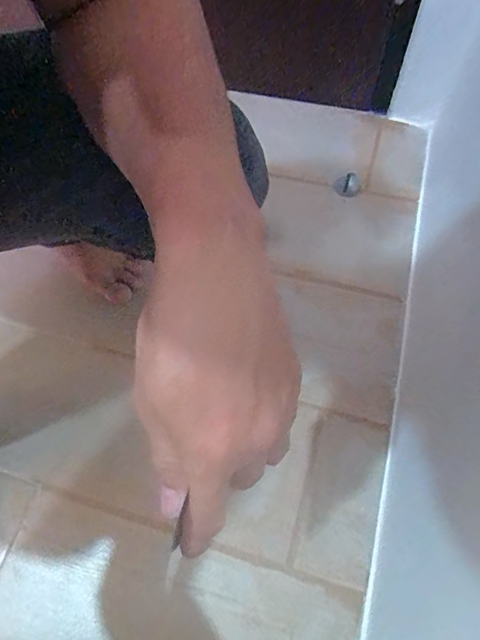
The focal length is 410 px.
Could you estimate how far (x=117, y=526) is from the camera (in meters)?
0.521

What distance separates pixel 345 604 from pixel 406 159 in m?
0.738

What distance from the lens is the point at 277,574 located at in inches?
19.21

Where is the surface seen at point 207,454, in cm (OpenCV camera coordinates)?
(-1.5, 6.2, 18.7)

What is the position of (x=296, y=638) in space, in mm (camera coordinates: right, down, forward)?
(64, 362, 463)

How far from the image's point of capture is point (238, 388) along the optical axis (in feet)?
0.622

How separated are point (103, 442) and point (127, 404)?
0.061m

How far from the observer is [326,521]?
514mm

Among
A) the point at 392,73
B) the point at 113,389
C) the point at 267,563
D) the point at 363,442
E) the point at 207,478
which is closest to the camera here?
the point at 207,478

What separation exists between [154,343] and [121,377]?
451mm

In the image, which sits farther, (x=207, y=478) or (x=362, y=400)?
(x=362, y=400)

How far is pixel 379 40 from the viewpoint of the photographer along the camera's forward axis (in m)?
0.728

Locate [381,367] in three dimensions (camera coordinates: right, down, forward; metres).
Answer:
(0.208, 0.069, 0.599)

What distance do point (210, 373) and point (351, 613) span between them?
43.9 cm

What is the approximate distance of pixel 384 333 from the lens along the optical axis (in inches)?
24.60

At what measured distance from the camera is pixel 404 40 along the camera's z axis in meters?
0.720

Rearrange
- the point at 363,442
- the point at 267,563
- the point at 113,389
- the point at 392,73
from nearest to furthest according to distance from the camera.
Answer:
the point at 267,563
the point at 363,442
the point at 113,389
the point at 392,73

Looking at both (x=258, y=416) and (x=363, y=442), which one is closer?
(x=258, y=416)

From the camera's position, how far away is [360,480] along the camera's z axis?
532mm

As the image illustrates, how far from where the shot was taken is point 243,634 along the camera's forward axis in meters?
0.469

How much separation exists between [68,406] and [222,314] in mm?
500

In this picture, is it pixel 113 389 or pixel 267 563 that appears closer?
pixel 267 563

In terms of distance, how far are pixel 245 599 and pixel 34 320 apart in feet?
1.675
